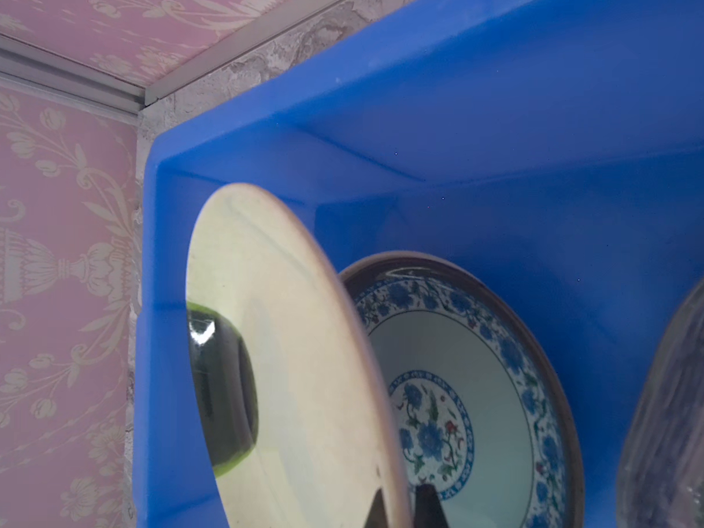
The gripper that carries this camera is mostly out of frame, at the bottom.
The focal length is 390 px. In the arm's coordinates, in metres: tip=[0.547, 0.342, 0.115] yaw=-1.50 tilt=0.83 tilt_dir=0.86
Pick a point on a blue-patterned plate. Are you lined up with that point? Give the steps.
Blue-patterned plate: pixel (489, 442)
Spot straight below the gripper: (514, 440)
Gap right in the image ~ -0.011 m
Gap up in the image ~ -0.003 m
Image right, in the arm's axes = (cos(yaw), sin(yaw)) = (cos(-1.50), sin(-1.50)) = (0.071, -0.997)
Image up, in the arm's axes = (-sin(yaw), cos(yaw)) = (0.997, 0.071)
Move = gap right * image right + gap up * image up = -0.011 * (0.071, -0.997) + (-0.003) * (0.997, 0.071) = (-0.004, 0.011) m
Target = tip + move = (0.547, 0.342) + (-0.004, 0.011) = (0.543, 0.353) m
Length of the move = sqrt((-0.004)**2 + 0.011**2) = 0.012 m
Lined up (within 0.02 m)? 0.012 < 0.02, so yes
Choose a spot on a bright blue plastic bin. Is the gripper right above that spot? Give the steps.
Bright blue plastic bin: pixel (593, 112)
Spot straight below the gripper: (514, 440)
Gap right in the image ~ 0.037 m
Gap up in the image ~ 0.100 m
Image right, in the arm's axes = (cos(yaw), sin(yaw)) = (cos(-1.50), sin(-1.50)) = (0.071, -0.997)
Image up, in the arm's axes = (-sin(yaw), cos(yaw)) = (0.997, 0.071)
Move = gap right * image right + gap up * image up = 0.037 * (0.071, -0.997) + 0.100 * (0.997, 0.071) = (0.102, -0.030) m
Target = tip + move = (0.547, 0.342) + (0.102, -0.030) = (0.649, 0.312) m
Length of the move = sqrt(0.102**2 + (-0.030)**2) = 0.106 m
Lined up (within 0.02 m)? 0.106 >= 0.02, so no
